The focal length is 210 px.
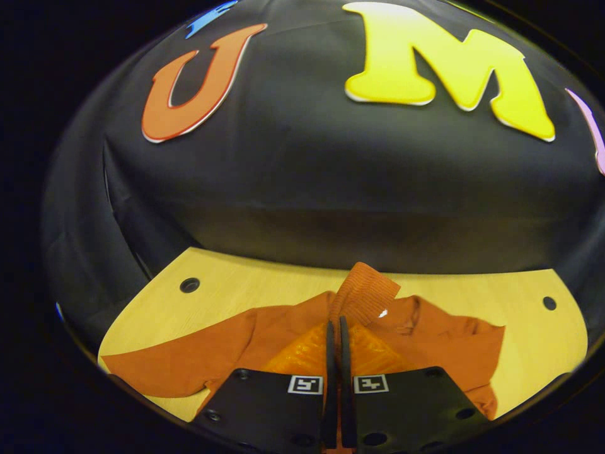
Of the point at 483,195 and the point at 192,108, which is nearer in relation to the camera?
the point at 483,195

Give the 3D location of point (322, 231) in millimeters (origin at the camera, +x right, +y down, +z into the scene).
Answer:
(36, 8, 351)

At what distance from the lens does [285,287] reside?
39.2cm

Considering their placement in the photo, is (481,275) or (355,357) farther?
(481,275)

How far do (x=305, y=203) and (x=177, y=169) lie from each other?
278 millimetres

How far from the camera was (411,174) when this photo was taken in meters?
0.239

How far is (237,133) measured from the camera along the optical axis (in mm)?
277

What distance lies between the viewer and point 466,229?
0.263 metres

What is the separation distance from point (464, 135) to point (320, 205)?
25.0 cm

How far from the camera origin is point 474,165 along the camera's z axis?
0.638 ft

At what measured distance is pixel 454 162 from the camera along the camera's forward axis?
20.5 cm

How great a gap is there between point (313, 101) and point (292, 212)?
0.201 metres

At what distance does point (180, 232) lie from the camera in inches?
19.36

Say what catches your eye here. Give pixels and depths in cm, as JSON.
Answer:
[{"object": "orange long-sleeved garment", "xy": [437, 334], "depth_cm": 21.7}, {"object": "light wooden table", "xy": [236, 284], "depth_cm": 40.4}]

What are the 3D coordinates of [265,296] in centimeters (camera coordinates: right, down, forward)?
(-7.6, 15.2, 37.0)

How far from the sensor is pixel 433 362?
0.172m

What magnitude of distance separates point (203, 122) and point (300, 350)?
0.381 metres

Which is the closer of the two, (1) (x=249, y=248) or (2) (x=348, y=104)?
(2) (x=348, y=104)
